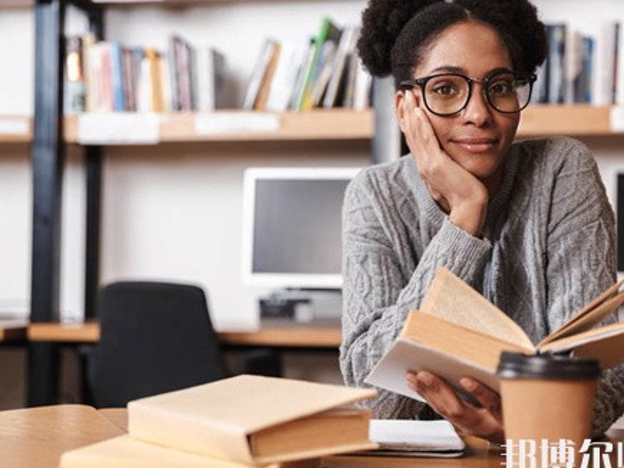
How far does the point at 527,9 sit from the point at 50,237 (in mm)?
1939

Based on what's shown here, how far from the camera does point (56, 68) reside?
3.21m

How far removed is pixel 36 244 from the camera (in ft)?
10.5

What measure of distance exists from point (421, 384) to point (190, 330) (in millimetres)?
1631

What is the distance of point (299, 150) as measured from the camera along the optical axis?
11.1 ft

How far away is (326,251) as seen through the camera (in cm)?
314

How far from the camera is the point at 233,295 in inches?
136

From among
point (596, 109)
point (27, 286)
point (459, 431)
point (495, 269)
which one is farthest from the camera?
point (27, 286)

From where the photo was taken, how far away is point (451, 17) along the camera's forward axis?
1580mm

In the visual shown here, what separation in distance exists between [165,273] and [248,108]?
70cm

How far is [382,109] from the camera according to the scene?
2.98m

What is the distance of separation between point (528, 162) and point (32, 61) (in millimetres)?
2414

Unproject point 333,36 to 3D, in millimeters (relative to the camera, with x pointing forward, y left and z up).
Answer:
(3096, -65, 592)

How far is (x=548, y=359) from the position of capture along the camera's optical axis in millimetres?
835

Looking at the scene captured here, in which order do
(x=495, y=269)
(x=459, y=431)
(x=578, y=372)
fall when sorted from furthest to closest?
(x=495, y=269)
(x=459, y=431)
(x=578, y=372)

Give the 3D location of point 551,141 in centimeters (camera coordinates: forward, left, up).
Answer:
(162, -38, 15)

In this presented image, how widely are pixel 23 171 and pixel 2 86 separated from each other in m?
0.30

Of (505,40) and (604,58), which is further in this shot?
(604,58)

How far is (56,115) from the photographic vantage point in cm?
317

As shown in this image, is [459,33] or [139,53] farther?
[139,53]

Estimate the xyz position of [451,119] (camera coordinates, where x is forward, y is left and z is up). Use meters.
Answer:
(1.51, -0.20, 0.17)

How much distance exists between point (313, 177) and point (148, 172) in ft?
2.12

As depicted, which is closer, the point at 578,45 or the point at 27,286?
the point at 578,45
